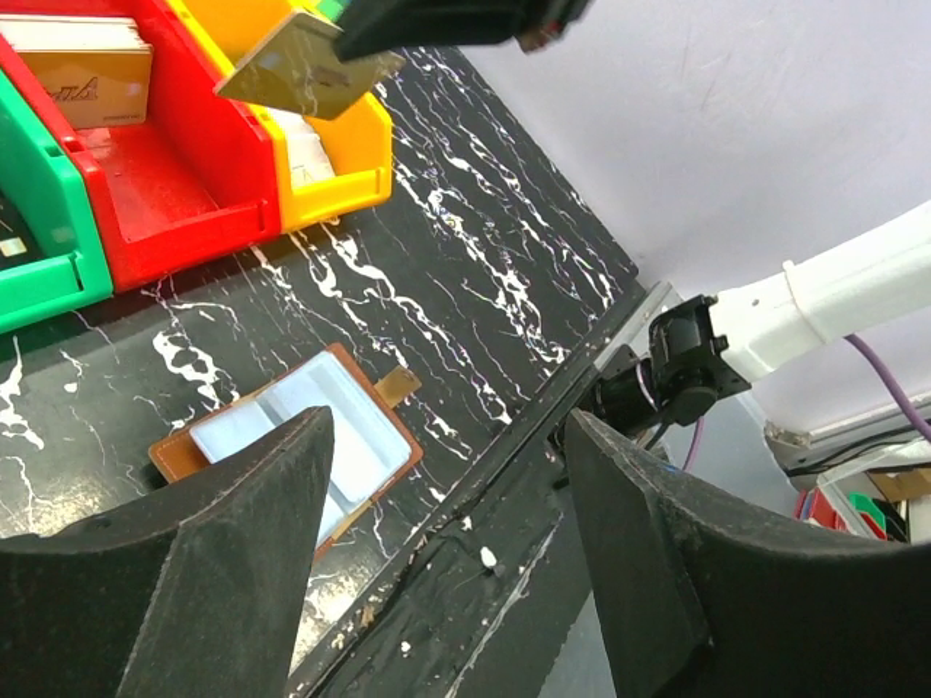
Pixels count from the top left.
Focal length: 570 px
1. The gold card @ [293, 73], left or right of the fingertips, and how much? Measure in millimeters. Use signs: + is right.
-70
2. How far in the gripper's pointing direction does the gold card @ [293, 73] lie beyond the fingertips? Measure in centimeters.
17.3
